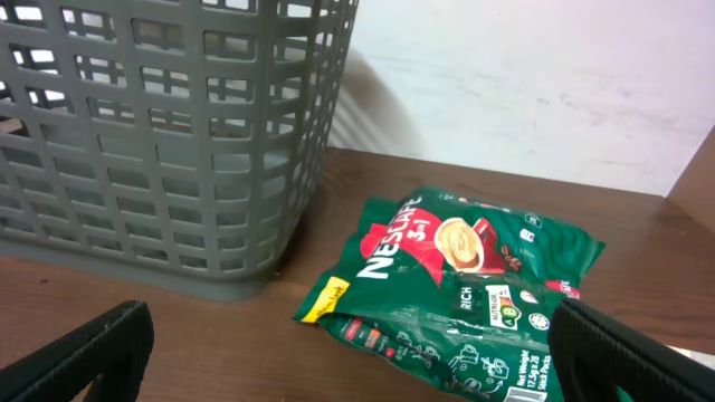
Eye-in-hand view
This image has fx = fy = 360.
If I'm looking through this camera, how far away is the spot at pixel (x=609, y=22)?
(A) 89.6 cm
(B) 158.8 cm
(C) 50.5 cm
C
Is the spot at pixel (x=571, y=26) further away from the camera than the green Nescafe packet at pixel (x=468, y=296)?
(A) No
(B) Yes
B
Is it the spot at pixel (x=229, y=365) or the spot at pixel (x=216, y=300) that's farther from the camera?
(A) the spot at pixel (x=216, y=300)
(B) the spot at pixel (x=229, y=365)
A
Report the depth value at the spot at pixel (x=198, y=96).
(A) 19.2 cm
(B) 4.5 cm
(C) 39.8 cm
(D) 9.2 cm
A
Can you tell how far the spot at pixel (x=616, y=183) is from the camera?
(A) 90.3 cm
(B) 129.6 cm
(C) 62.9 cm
C
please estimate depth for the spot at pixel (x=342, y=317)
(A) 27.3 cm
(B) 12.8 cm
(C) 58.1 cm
A
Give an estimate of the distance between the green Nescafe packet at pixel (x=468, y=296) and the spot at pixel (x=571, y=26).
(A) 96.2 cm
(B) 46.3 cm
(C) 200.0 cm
B
